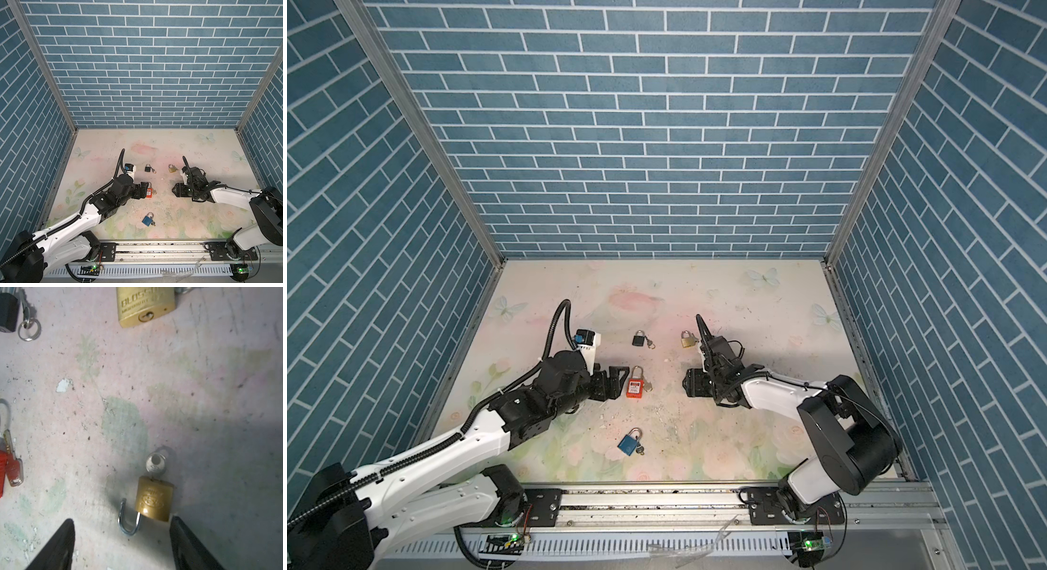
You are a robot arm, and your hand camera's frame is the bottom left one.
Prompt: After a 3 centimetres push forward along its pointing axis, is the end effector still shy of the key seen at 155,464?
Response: no

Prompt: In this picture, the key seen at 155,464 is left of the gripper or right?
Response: right

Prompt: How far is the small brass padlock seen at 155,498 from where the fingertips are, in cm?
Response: 2.6 centimetres

